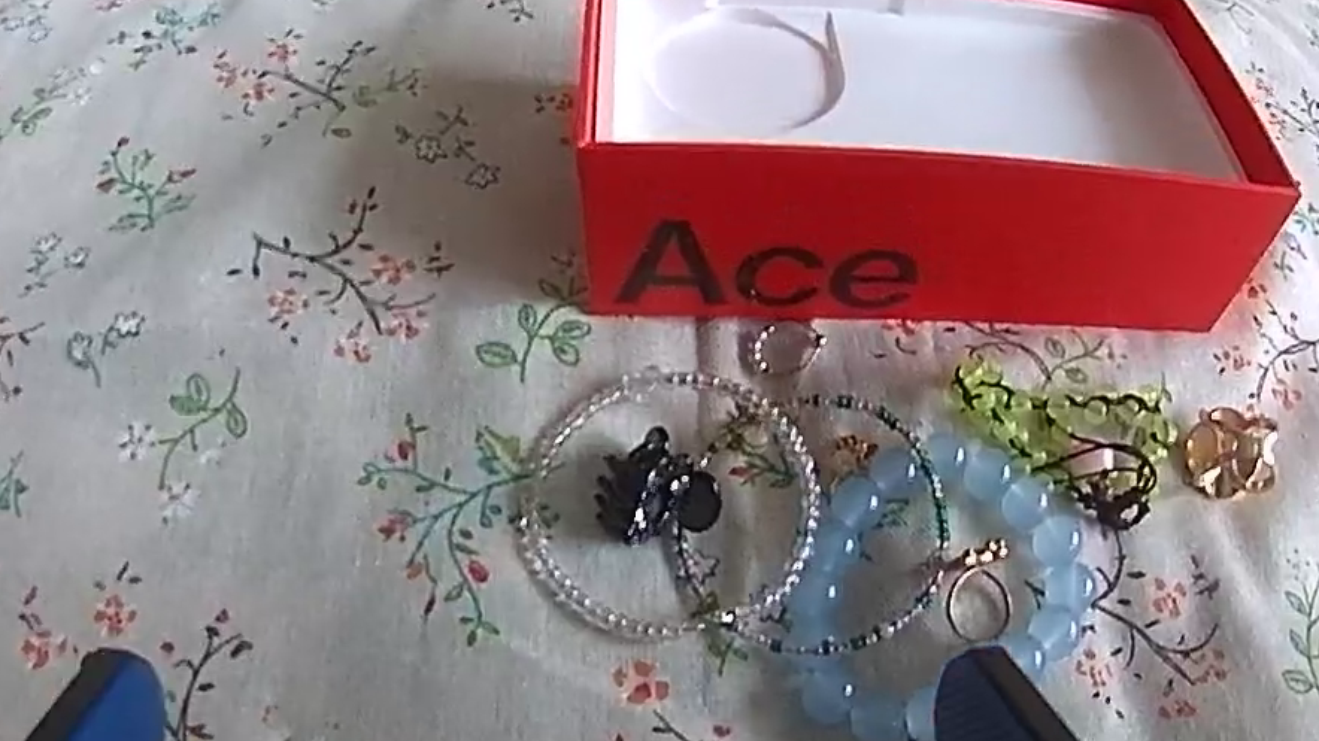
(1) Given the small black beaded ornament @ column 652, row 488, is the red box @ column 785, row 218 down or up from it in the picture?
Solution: up
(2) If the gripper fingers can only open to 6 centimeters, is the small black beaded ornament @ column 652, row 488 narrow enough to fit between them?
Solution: Yes
